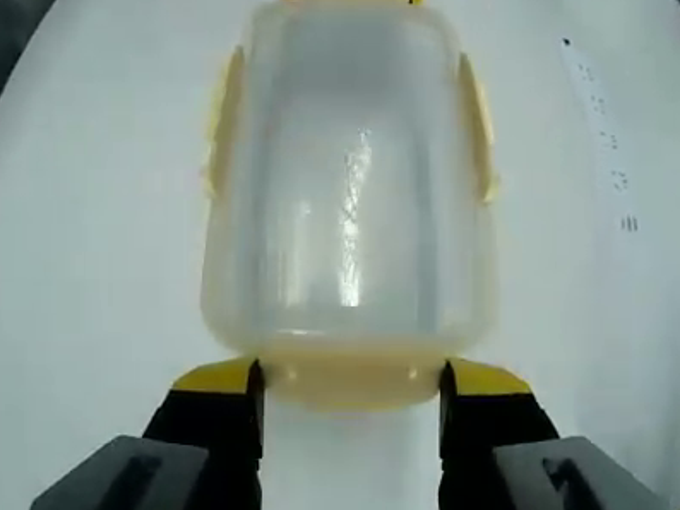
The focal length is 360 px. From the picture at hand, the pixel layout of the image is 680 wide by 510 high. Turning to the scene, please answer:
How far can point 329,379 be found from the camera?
5.01 inches

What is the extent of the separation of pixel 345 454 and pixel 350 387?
9.8cm

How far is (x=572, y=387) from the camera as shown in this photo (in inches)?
8.51

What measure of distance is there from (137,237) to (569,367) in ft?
1.016

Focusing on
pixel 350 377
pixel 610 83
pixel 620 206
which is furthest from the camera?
pixel 610 83

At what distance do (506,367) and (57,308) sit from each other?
30.1cm

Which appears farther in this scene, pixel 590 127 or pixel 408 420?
pixel 590 127

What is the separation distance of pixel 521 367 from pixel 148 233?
0.258 meters

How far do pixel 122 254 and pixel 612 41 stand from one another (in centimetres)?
57.1

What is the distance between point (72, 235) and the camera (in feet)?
0.654

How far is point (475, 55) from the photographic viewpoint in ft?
0.865

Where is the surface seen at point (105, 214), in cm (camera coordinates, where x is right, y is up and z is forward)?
(-15.7, 2.1, 20.5)

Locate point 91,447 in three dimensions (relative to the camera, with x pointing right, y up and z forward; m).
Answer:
(-0.163, -0.136, 0.174)

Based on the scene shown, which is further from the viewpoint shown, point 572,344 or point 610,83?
point 610,83

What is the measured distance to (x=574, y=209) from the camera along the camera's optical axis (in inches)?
9.61

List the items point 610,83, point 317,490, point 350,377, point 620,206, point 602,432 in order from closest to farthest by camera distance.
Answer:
point 350,377, point 317,490, point 602,432, point 620,206, point 610,83

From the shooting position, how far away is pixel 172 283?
20.4cm

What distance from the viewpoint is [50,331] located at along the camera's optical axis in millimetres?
185

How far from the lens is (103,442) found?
17.6 centimetres

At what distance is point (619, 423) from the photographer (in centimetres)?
21.3

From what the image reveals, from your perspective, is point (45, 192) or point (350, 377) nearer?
point (350, 377)

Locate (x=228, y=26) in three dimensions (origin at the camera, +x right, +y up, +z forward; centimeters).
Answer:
(-9.3, 18.4, 24.4)

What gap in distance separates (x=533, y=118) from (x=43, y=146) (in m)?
0.404
